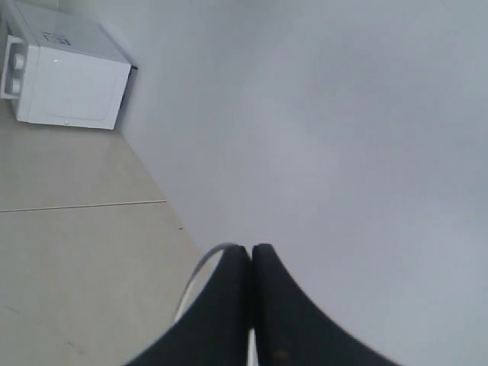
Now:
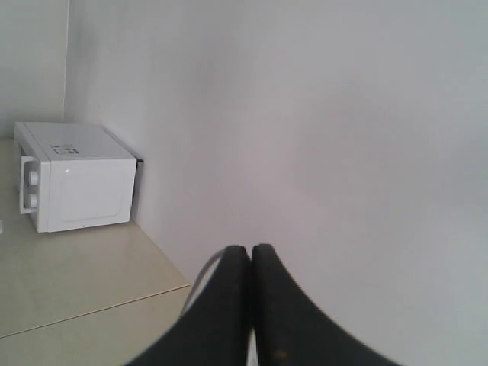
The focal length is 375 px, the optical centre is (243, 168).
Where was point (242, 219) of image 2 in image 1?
[232, 144]
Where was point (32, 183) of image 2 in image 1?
[17, 66]
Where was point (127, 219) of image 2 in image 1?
[112, 127]
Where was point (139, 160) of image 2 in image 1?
[133, 67]
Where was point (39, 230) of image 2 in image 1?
[18, 118]
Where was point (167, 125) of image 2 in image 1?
[170, 33]
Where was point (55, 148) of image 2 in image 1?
[46, 34]
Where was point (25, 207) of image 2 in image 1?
[6, 91]
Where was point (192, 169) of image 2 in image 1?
[189, 85]
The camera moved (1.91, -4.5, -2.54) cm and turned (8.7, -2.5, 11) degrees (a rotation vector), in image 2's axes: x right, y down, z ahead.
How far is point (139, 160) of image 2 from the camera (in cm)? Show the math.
Match in image 1: (133, 67)
Lens distortion: small
Corrected for the turn = (133, 67) rotated by (-8.7, 2.5, -11) degrees = (142, 147)
Parallax in y = 147 − 160 = -13 px
Pixels from centre = 147 − 168 = -21 px
Depth = (focal length × move down − pixels from centre × move ahead) / parallax = (375 × (-4.5) − (-21) × (-2.54)) / (-13) = (-1687.5 − 53.34) / (-13) = -1740.84 / (-13) = 133.9 cm
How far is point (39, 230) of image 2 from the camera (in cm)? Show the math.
Match in image 1: (18, 118)
Lens distortion: small
Corrected for the turn = (18, 118) rotated by (-8.7, 2.5, -11) degrees = (40, 217)
Parallax in y = 217 − 230 = -13 px
Pixels from centre = 217 − 168 = 49 px
Depth = (focal length × move down − pixels from centre × move ahead) / parallax = (375 × (-4.5) − 49 × (-2.54)) / (-13) = (-1687.5 − (-124.46)) / (-13) = -1563.04 / (-13) = 120.2 cm
